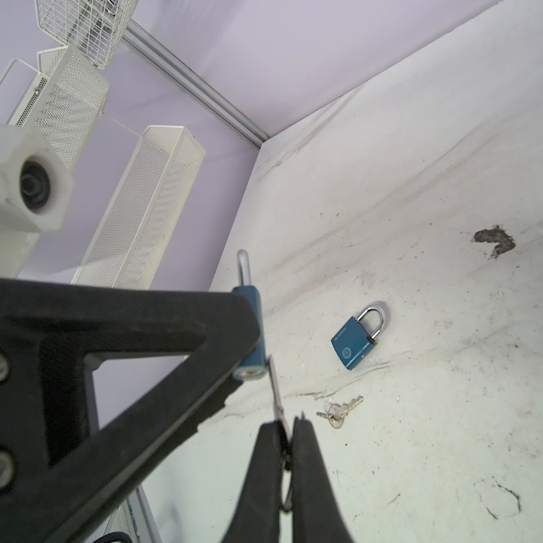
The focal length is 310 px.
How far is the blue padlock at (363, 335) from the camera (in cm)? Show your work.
Physical span ≈ 3.5 cm
Opposite edges: (347, 321), (374, 346)
Span in the image = √((374 − 347)² + (346 − 321)²) = 37 px
Distance from the camera = focal length × physical span ÷ span in the image = 310 × 3.5 ÷ 37 = 29.3 cm
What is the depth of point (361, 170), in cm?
41.0
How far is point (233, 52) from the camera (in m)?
0.57
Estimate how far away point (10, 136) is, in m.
0.11
